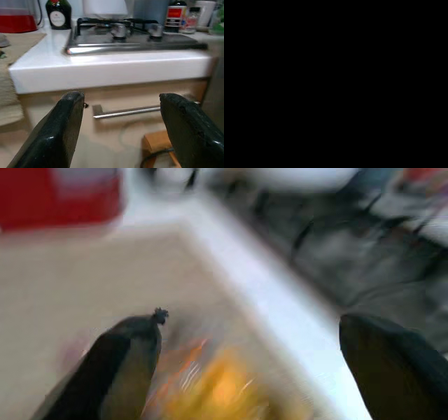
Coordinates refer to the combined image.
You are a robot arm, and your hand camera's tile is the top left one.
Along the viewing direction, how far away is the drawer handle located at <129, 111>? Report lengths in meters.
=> 0.238 m
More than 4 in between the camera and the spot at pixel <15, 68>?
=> yes
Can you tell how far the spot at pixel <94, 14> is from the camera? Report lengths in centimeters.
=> 47.6 cm
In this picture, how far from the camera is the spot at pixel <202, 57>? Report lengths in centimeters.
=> 23.4 cm
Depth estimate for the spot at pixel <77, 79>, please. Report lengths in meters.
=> 0.201 m
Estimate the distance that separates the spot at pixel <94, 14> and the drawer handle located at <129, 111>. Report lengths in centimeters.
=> 37.5 cm
